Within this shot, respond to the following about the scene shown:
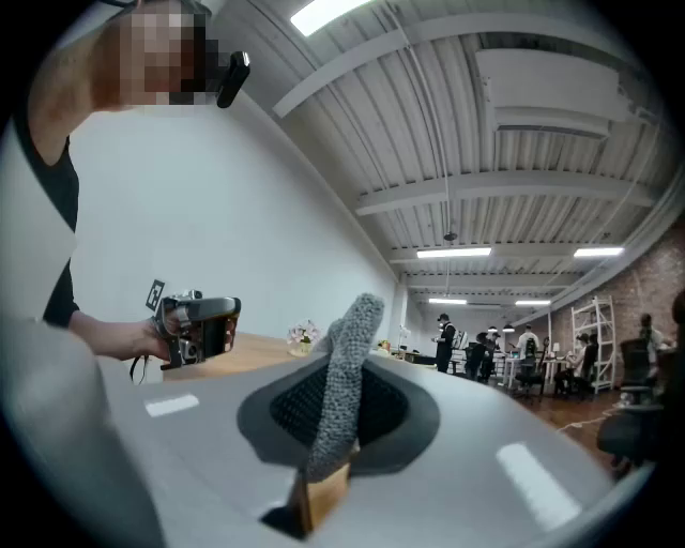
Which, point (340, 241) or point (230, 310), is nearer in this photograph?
point (230, 310)

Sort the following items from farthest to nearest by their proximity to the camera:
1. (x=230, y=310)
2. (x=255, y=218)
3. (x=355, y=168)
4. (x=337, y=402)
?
(x=355, y=168) > (x=255, y=218) > (x=230, y=310) > (x=337, y=402)

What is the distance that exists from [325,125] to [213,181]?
1479mm

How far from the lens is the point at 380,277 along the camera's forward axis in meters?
3.621

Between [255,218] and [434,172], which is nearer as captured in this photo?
[255,218]

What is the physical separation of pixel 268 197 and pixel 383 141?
155.1cm

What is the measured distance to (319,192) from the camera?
2.033 meters

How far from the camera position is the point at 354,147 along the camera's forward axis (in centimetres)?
180.3

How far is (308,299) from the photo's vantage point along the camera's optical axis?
6.314ft

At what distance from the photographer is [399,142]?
160.5 cm

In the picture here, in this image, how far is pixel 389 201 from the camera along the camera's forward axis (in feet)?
7.200

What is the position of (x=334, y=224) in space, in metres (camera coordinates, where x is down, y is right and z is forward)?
(-0.723, -0.124, 2.305)

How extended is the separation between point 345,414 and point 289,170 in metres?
2.099

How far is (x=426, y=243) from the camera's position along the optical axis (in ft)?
10.972

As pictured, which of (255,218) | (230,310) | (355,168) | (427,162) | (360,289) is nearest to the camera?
(230,310)

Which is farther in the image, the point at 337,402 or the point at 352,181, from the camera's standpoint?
the point at 352,181

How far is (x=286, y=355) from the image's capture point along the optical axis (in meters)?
0.711

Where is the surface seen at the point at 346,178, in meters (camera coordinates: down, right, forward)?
(-1.493, 0.052, 2.309)

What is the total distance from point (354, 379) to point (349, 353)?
15 millimetres

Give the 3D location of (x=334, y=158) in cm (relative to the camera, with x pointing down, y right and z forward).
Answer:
(-164.9, -12.1, 203.4)

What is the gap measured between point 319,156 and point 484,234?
10.631 ft

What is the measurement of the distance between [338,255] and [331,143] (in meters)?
1.574

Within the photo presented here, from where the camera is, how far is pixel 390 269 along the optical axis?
3.938 m
